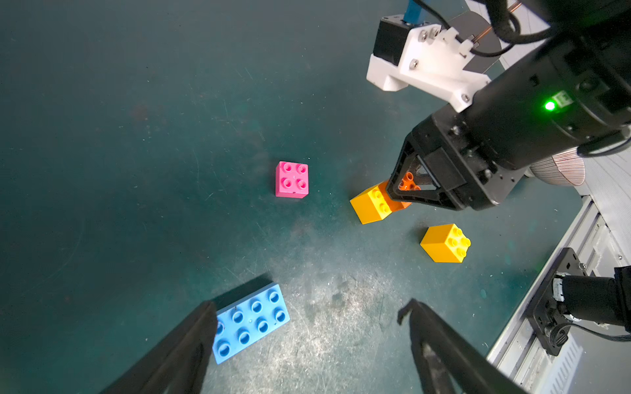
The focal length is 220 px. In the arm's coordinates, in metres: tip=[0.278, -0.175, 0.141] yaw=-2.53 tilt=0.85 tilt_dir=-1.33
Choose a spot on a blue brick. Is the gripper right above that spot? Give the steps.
Blue brick: pixel (250, 317)
Where the gripper would land: (266, 292)
Offset right in the image ≈ -0.011 m
Offset up in the image ≈ -0.018 m
Image right, in the arm's axes = (cos(yaw), sin(yaw)) = (cos(-2.53), sin(-2.53)) = (-0.819, -0.574)
Image up, in the arm's axes = (-sin(yaw), cos(yaw)) = (0.574, -0.819)
Move = offset right * image right + offset up * image up = -0.011 * (-0.819, -0.574) + (-0.018) * (0.574, -0.819) = (-0.001, 0.021) m
New position = tip + move = (0.278, -0.175) + (-0.001, 0.021) = (0.277, -0.154) m
Length of the move = sqrt((-0.001)^2 + 0.021^2) = 0.021 m
Lined up (within 0.02 m)? 0.021 >= 0.02, so no
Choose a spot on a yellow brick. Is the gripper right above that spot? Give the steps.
Yellow brick: pixel (445, 244)
Where the gripper would land: (266, 292)
Offset right in the image ≈ 0.203 m
Offset up in the image ≈ 0.042 m
Image right, in the arm's axes = (cos(yaw), sin(yaw)) = (cos(-2.53), sin(-2.53)) = (-0.819, -0.574)
Image up, in the arm's axes = (-sin(yaw), cos(yaw)) = (0.574, -0.819)
Move = offset right * image right + offset up * image up = 0.203 * (-0.819, -0.574) + 0.042 * (0.574, -0.819) = (-0.142, -0.151) m
New position = tip + move = (0.278, -0.175) + (-0.142, -0.151) = (0.136, -0.326) m
Length of the move = sqrt((-0.142)^2 + (-0.151)^2) = 0.207 m
Lined up (within 0.02 m)? 0.207 >= 0.02, so no
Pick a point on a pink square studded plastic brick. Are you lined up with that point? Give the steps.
Pink square studded plastic brick: pixel (292, 173)
Where the gripper would land: (266, 292)
Offset right in the image ≈ 0.021 m
Offset up in the image ≈ 0.106 m
Image right, in the arm's axes = (cos(yaw), sin(yaw)) = (cos(-2.53), sin(-2.53)) = (-0.819, -0.574)
Image up, in the arm's axes = (-sin(yaw), cos(yaw)) = (0.574, -0.819)
Move = offset right * image right + offset up * image up = 0.021 * (-0.819, -0.574) + 0.106 * (0.574, -0.819) = (0.044, -0.099) m
New position = tip + move = (0.278, -0.175) + (0.044, -0.099) = (0.322, -0.274) m
Length of the move = sqrt(0.044^2 + (-0.099)^2) = 0.108 m
Lined up (within 0.02 m)? 0.108 >= 0.02, so no
